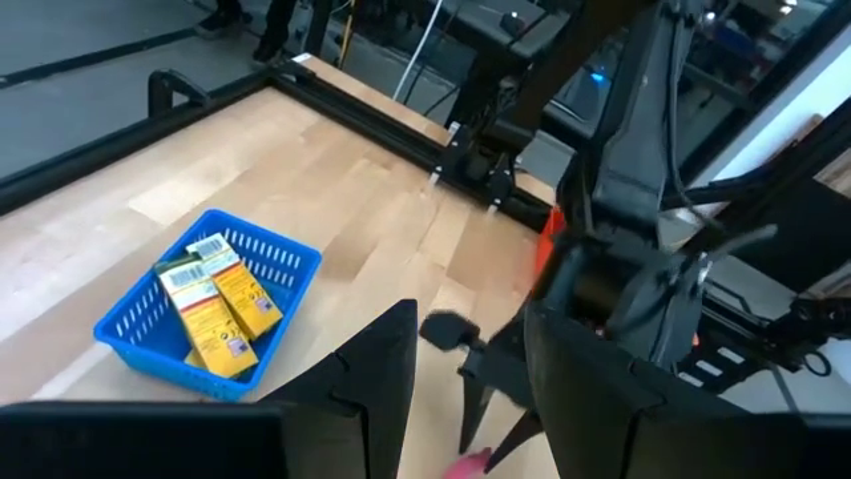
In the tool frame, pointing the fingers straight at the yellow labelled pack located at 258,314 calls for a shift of 0.161 meters left and 0.132 meters down.
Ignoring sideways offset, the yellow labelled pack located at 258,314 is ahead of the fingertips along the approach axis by 0.236 meters.
